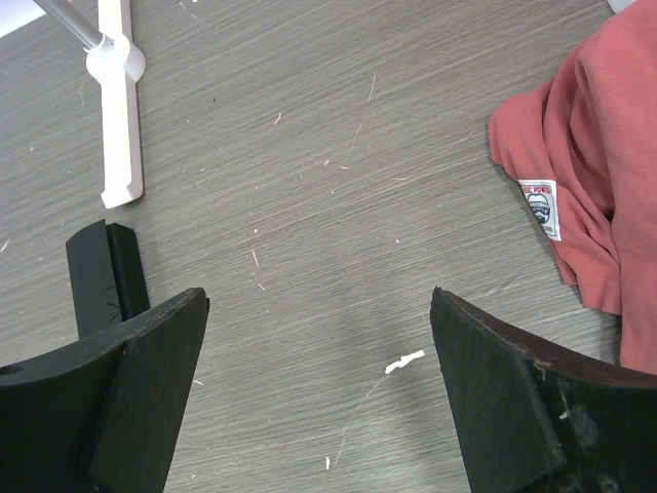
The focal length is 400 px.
- Between the point at column 384, row 178 and the point at column 32, row 304, which is further from where the shot was taken?
= point at column 32, row 304
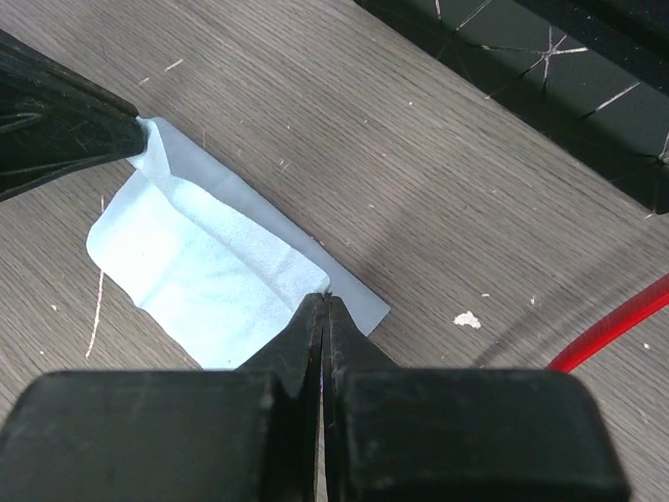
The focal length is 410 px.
- Between the point at column 118, row 138 and the point at column 266, row 82, which is further from where the shot was taken?
= point at column 266, row 82
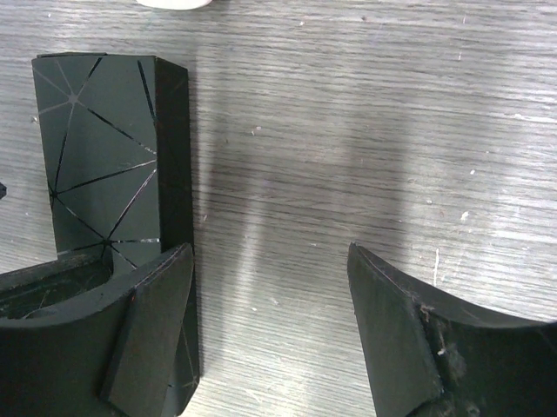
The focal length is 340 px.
- Between the point at column 294, row 380 and the point at column 515, row 287, which is further from where the shot was taken?
= point at column 294, row 380
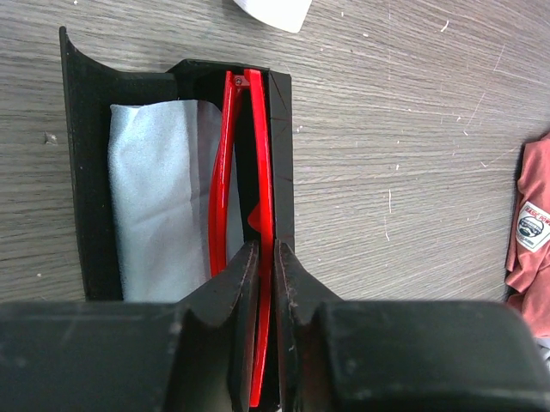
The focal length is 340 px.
- Between the point at column 522, row 148 and the point at column 321, row 206, which is further from where the shot was taken?
= point at column 522, row 148
